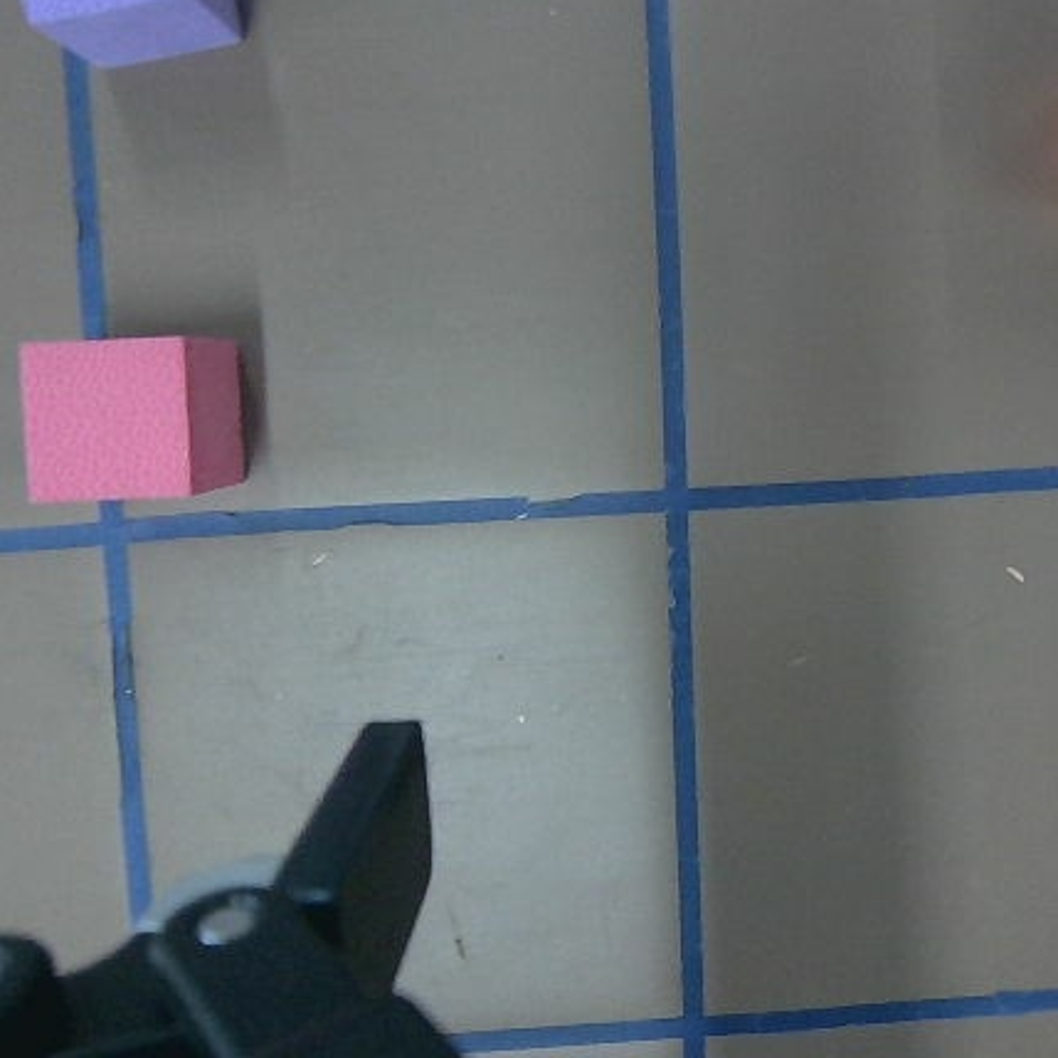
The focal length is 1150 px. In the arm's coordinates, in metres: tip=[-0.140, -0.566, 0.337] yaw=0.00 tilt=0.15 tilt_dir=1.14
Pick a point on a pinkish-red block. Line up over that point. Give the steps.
Pinkish-red block: at (129, 418)
Where the gripper would land: (686, 493)
Offset right in the image ≈ -0.208 m
Offset up in the image ≈ 0.038 m
Image right, in the arm's axes = (cos(yaw), sin(yaw)) = (cos(0.00), sin(0.00)) = (1.000, 0.000)
Image up, in the arm's axes = (-sin(yaw), cos(yaw)) = (0.000, 1.000)
Move = offset right × image right + offset up × image up = -0.208 × (1.000, 0.000) + 0.038 × (0.000, 1.000) = (-0.208, 0.038) m
Goal = tip + move = (-0.140, -0.566) + (-0.208, 0.038) = (-0.348, -0.528) m
Distance to move = √((-0.208)² + 0.038²) = 0.211 m
Lined up to begin with (within 0.02 m)? 0.211 ≥ 0.02, so no
